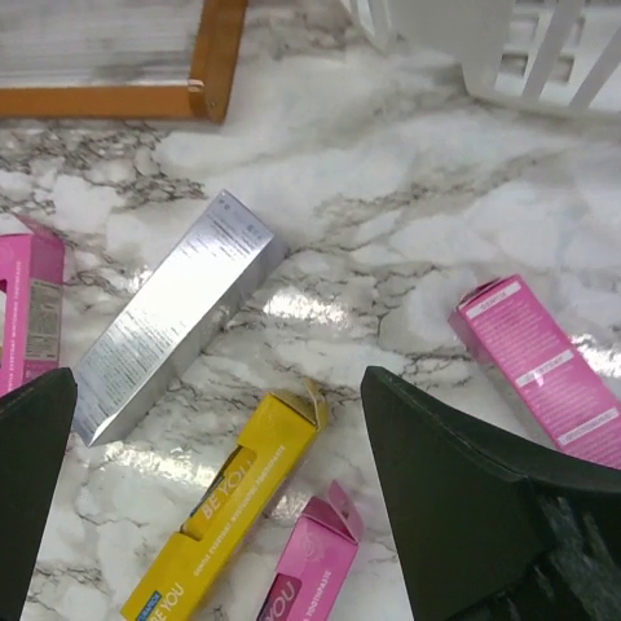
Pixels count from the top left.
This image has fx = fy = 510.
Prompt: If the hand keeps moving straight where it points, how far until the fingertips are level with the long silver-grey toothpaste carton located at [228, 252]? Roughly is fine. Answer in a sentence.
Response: That'd be 0.13 meters.

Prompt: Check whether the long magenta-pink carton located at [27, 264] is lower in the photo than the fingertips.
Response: No.

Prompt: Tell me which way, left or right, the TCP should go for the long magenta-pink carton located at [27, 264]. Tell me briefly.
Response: left

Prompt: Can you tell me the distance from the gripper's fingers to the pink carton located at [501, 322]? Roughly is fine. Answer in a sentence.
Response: The gap is 0.16 meters.

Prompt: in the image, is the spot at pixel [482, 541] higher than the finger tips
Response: No.

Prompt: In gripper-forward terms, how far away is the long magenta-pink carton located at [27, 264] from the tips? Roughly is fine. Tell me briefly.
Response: 0.16 meters.

